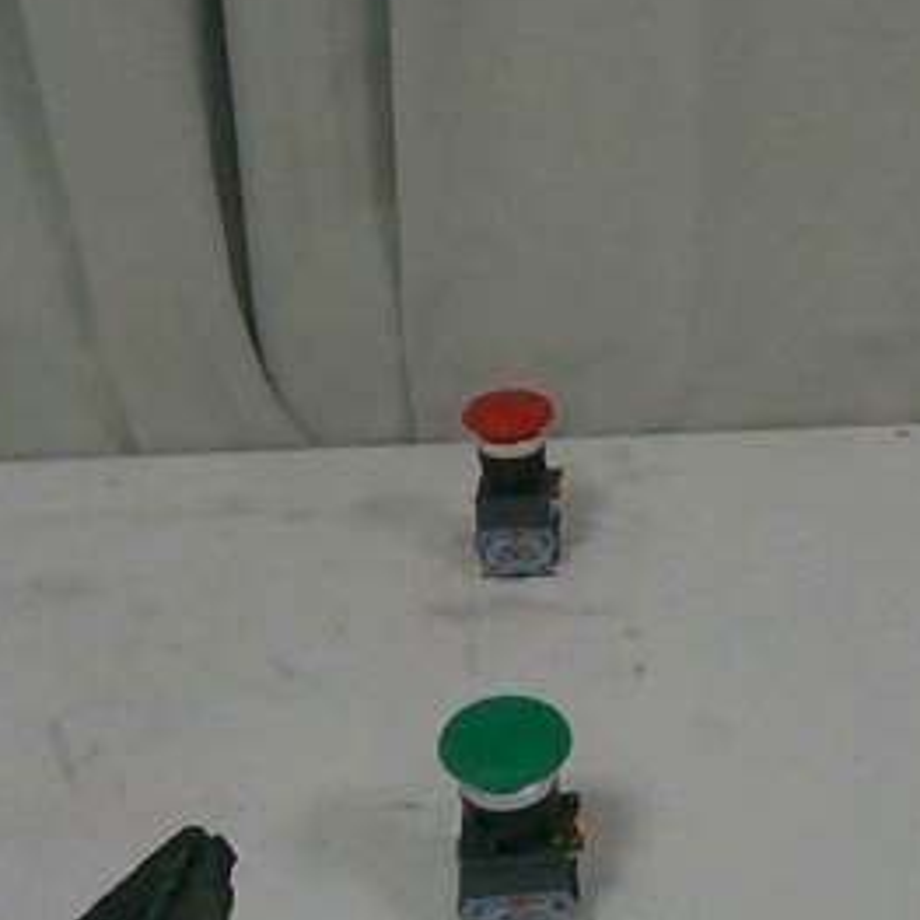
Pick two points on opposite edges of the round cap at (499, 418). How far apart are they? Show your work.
True size ≈ 3.6 cm
Opposite edges: (463, 418), (550, 418)
Size in pixels = 550 − 463 = 87 px
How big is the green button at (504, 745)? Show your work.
True size ≈ 3.7 cm
Opposite edges: (439, 745), (568, 745)
Size in pixels = 568 − 439 = 129 px
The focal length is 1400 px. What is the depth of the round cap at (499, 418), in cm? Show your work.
Distance = focal length × true size / size in pixels = 1400 × 3.6 / 87 = 57.9 cm
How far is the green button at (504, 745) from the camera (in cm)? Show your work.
Distance = focal length × true size / size in pixels = 1400 × 3.7 / 129 = 40.2 cm
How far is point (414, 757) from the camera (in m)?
0.510
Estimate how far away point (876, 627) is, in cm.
57.2
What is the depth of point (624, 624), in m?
0.579
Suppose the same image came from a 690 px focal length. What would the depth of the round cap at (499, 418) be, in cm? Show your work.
Distance = focal length × true size / size in pixels = 690 × 3.6 / 87 = 28.6 cm
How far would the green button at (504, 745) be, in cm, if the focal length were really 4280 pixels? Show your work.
Distance = focal length × true size / size in pixels = 4280 × 3.7 / 129 = 122.8 cm
